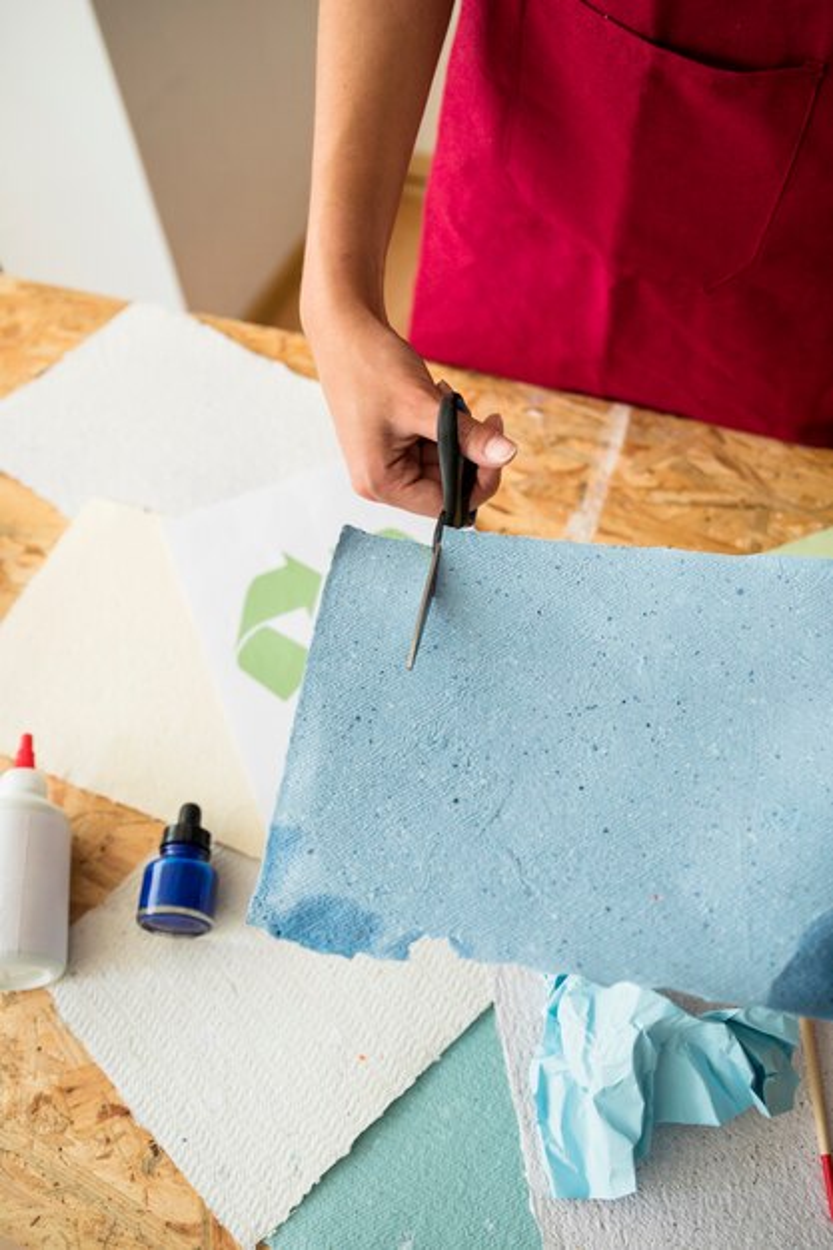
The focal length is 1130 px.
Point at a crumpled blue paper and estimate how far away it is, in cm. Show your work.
Position in the image: (646, 1077)
Opposite edges: (536, 1109), (798, 1033)
Size in pixels = sqrt((798 - 536)^2 + (1109 - 1033)^2) = 273 px
True size: about 14.7 cm
Distance = focal length * true size / size in pixels = 1130 * 14.7 / 273 = 60.8 cm
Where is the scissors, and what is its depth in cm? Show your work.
Position in the image: (452, 502)
Opposite edges: (412, 667), (462, 398)
Size in pixels = sqrt((462 - 412)^2 + (667 - 398)^2) = 274 px
True size: about 14.5 cm
Distance = focal length * true size / size in pixels = 1130 * 14.5 / 274 = 59.8 cm
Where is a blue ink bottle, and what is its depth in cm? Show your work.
Position in the image: (180, 879)
Opposite edges: (170, 933), (194, 803)
Size in pixels = sqrt((194 - 170)^2 + (933 - 803)^2) = 132 px
True size: about 7.9 cm
Distance = focal length * true size / size in pixels = 1130 * 7.9 / 132 = 67.6 cm
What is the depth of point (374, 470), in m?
0.660
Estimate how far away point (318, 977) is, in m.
0.675
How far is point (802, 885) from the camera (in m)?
0.493
